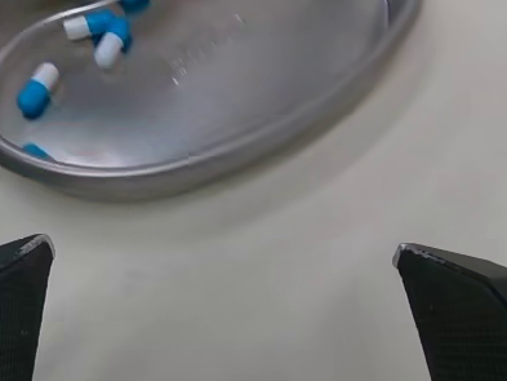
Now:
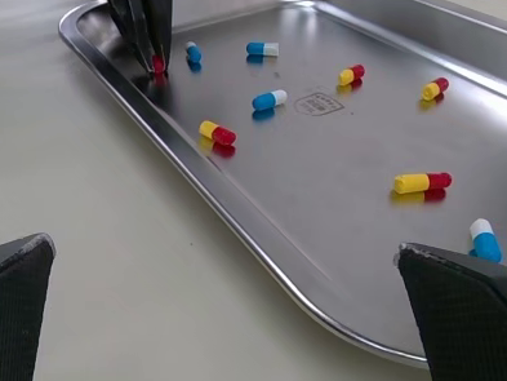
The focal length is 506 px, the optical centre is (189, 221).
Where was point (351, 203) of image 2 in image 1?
out of view
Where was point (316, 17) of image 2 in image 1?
out of view
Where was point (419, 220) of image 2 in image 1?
out of view
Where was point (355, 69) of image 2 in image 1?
out of view
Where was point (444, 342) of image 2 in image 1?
on the gripper
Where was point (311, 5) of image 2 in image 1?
out of view
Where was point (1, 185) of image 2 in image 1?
out of view
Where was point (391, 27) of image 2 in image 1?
out of view
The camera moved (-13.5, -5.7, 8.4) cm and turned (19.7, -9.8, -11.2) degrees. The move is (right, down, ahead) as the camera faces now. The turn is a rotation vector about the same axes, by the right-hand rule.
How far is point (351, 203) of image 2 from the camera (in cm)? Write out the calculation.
In image 1: out of view, so can't triangulate
Estimated depth ≈ 20.3 cm
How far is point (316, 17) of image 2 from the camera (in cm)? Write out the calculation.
In image 1: out of view, so can't triangulate
Estimated depth ≈ 35.1 cm
